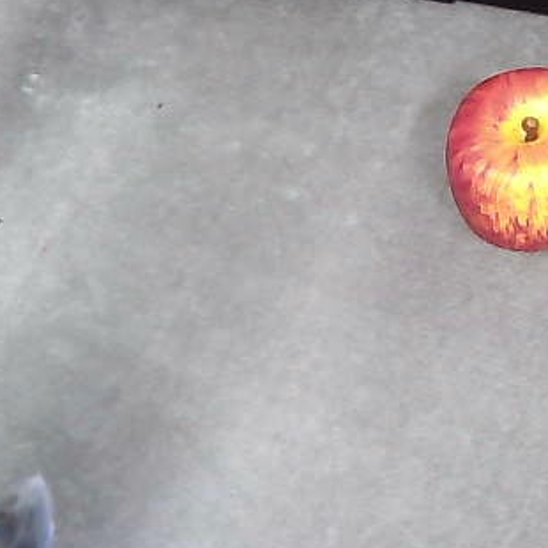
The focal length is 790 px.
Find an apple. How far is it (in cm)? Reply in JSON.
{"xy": [529, 135], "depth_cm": 33.6}
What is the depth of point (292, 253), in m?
0.419
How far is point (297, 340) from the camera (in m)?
0.401
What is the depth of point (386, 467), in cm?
36.6
